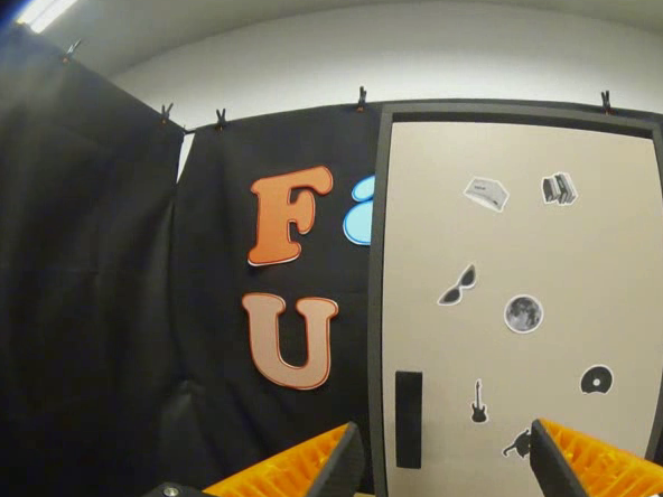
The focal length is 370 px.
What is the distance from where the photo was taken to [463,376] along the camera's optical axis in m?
0.348

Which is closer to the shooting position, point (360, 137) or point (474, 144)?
point (474, 144)

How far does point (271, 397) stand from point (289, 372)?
0.121 metres

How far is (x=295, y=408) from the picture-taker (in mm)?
950

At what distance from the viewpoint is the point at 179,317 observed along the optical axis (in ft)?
3.574

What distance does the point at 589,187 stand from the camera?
33.8cm

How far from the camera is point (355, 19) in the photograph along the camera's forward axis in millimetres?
1513

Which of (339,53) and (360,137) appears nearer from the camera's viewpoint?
(360,137)

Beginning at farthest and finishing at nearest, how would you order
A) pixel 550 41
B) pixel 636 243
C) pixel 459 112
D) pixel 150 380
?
pixel 550 41 → pixel 150 380 → pixel 459 112 → pixel 636 243

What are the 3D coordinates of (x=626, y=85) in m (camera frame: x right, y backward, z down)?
(1.172, -1.053, -0.874)

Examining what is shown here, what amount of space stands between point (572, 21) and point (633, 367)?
6.279ft

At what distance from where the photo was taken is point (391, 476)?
35.2 cm

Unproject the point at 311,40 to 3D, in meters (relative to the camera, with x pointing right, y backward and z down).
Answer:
(-0.189, -1.531, -1.147)

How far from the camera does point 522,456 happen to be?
0.308 meters

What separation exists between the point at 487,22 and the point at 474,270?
1664 mm

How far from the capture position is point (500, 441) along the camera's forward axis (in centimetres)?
32.1

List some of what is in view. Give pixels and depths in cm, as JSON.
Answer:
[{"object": "shoe cabinet", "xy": [523, 339], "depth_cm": 33.4}, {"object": "dark vertical handle", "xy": [407, 419], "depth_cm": 35.1}]

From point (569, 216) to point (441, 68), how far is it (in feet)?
4.175
